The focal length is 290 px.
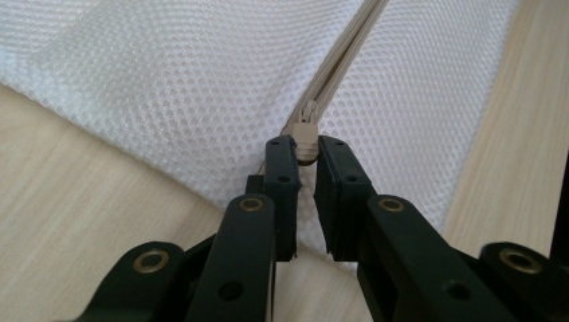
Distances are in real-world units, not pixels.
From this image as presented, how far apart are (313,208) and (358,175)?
3.8 centimetres

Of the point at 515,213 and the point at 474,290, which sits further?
the point at 515,213

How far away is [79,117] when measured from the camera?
120 mm

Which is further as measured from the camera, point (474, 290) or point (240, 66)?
point (240, 66)

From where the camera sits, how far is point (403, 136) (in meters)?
0.147

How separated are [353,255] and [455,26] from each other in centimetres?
17.1

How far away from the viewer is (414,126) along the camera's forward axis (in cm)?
15.0

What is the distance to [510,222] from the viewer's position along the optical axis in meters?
0.148

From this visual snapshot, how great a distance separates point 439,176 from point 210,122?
11.6cm

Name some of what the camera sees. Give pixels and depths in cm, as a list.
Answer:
- beige zipper slider [306, 134]: 11.1 cm

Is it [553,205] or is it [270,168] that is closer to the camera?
[270,168]

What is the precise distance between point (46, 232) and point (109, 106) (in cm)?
5.4

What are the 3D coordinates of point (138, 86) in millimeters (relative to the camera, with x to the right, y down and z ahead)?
(-63, -32, 125)

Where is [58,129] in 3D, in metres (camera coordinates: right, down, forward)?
(-0.095, -0.013, 0.121)

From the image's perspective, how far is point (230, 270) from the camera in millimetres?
54

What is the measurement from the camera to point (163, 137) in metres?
0.123

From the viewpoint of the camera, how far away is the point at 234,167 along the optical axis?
0.115 meters

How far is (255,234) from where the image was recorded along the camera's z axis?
63 millimetres
